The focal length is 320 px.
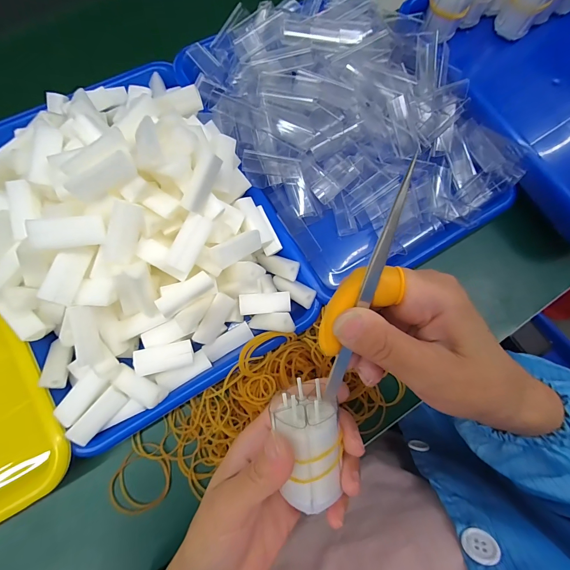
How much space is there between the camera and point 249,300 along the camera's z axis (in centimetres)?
28.1

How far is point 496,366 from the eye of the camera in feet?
0.505

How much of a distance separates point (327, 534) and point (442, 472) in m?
0.114

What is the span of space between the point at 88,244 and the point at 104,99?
0.574ft

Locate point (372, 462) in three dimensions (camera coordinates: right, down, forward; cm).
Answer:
(8.5, 17.1, 31.2)

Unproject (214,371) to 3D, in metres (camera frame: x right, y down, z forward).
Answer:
(-0.063, 0.076, 0.284)

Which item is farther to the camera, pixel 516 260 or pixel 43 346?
pixel 516 260

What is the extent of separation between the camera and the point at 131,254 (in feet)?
0.788

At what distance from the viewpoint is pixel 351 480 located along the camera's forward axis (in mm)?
190

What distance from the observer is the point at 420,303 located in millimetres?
154

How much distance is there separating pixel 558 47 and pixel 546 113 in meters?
0.083

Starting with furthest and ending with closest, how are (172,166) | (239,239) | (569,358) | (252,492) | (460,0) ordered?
(569,358)
(460,0)
(239,239)
(172,166)
(252,492)

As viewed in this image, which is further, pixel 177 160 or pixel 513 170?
pixel 513 170

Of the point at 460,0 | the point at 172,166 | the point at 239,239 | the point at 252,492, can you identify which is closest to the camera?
the point at 252,492

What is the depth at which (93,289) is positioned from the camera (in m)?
0.238

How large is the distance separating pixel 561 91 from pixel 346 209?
0.372 meters

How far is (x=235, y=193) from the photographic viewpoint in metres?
0.279

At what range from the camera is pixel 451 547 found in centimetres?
20.0

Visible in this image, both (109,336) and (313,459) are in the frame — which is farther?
(109,336)

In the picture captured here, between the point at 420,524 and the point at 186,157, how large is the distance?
0.998 ft

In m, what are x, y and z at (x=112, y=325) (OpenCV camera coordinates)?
(-0.146, 0.033, 0.270)

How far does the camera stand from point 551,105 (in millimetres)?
411

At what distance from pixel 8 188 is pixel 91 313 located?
0.369 ft
